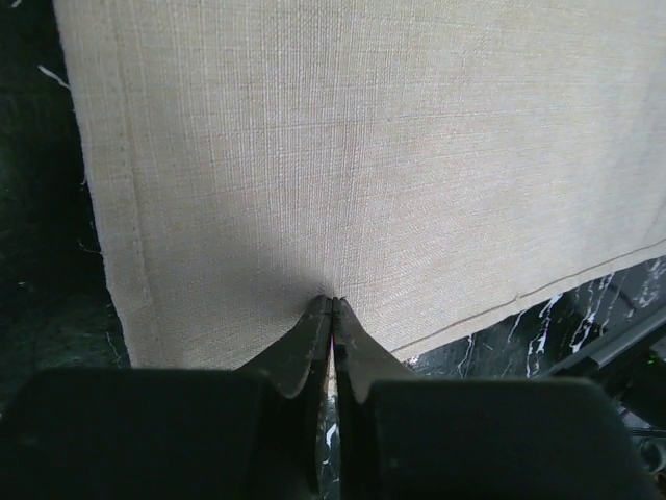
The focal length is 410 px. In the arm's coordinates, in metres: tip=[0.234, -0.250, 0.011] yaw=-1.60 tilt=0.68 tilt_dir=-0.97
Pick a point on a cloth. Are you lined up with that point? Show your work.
Cloth: at (442, 164)
Spot straight below the gripper: (324, 301)
Error right in the picture ≈ 0.050 m
Error up in the picture ≈ 0.046 m
Picture right, in the arm's axes = (cos(yaw), sin(yaw)) = (cos(-1.60), sin(-1.60)) = (-0.029, -1.000)
Picture up, in the arm's axes = (-sin(yaw), cos(yaw)) = (1.000, -0.029)
Move = error right × picture right + error up × picture up = 0.050 × (-0.029, -1.000) + 0.046 × (1.000, -0.029) = (0.045, -0.051) m
Goal = tip + move = (0.234, -0.250) + (0.045, -0.051) = (0.279, -0.301) m
Length of the move = √(0.045² + (-0.051)²) = 0.068 m
Lined up (within 0.02 m)? 0.068 ≥ 0.02, so no
